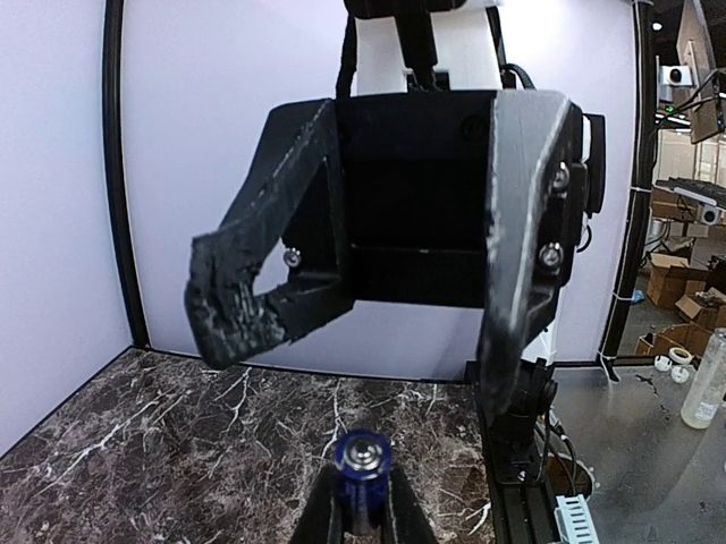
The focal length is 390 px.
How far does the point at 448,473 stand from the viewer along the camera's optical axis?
0.458 meters

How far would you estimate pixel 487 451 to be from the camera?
0.492m

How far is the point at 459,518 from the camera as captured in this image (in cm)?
38.5

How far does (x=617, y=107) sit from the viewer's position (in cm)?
52.2

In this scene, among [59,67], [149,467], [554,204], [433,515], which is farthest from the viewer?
[59,67]

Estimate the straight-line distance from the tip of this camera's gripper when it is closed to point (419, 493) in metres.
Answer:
0.407

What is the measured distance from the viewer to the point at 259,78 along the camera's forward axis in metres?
0.612

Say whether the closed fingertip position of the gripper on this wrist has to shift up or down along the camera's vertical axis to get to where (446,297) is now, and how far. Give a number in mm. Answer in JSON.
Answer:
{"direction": "up", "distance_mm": 46}

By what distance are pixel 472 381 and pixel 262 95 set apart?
0.634 metres

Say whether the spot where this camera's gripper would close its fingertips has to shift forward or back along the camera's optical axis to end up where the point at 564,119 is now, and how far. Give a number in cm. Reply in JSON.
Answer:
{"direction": "back", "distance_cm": 1.7}

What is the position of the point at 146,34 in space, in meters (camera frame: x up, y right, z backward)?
(0.484, -0.418, -0.607)

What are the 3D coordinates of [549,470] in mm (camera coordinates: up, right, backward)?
(-268, 266, -437)

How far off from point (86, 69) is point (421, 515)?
0.874 meters

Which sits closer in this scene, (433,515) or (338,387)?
(433,515)

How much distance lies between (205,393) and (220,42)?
2.072 feet

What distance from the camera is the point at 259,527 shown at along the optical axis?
37.4 cm

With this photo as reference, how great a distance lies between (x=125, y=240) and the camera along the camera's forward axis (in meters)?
0.747

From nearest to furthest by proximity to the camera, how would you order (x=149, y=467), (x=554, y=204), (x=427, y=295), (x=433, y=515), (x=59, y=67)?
(x=554, y=204)
(x=427, y=295)
(x=433, y=515)
(x=149, y=467)
(x=59, y=67)

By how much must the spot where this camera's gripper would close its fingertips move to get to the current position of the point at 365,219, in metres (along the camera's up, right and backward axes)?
(0.072, 0.002, -0.038)

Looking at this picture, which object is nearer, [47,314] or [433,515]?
[433,515]

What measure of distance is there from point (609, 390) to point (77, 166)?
109.4cm

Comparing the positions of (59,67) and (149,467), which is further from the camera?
(59,67)

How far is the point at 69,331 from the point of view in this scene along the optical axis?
608mm

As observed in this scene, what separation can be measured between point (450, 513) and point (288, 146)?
1.499ft

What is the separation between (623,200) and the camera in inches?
22.55

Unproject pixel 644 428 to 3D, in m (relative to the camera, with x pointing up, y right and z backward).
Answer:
(-0.253, 0.475, -0.477)

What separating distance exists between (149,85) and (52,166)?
0.250m
